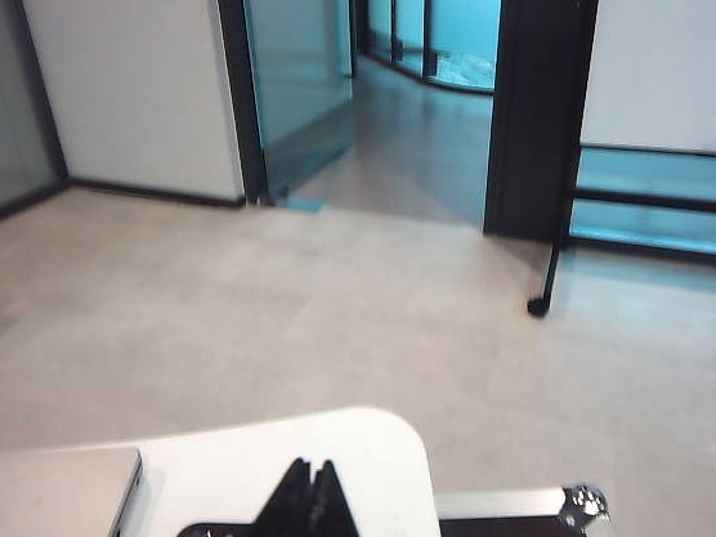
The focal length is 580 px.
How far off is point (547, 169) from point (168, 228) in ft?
4.962

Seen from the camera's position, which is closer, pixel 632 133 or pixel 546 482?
pixel 546 482

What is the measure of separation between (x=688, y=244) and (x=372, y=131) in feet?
6.618

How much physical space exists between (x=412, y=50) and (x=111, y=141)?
2720 millimetres

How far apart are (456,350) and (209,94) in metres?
1.468

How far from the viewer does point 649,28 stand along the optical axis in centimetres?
150.5

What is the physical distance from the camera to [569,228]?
2167 millimetres

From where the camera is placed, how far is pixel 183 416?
145.8cm

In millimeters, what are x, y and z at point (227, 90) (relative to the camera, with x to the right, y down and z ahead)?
(-524, -713, 2351)

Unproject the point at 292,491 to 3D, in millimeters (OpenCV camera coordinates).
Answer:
(-10, 34, 90)

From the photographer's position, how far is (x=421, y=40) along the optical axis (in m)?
4.499

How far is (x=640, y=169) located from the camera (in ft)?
5.853

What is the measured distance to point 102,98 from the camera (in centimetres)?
257.3

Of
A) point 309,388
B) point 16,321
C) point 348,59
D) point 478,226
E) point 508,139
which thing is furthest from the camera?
point 348,59

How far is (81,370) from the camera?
5.361ft

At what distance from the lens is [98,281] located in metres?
2.066

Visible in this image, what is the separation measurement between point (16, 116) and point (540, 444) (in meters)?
2.514

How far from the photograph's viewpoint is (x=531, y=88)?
1.950 m

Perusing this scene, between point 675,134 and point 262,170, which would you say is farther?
point 262,170

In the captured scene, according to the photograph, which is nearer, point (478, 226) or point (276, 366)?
point (276, 366)

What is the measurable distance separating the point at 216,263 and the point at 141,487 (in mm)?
1788

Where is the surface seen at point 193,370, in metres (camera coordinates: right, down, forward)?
(-0.447, 0.277, 1.615)

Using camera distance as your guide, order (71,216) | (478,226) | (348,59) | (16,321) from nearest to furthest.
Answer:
(16,321) < (478,226) < (71,216) < (348,59)
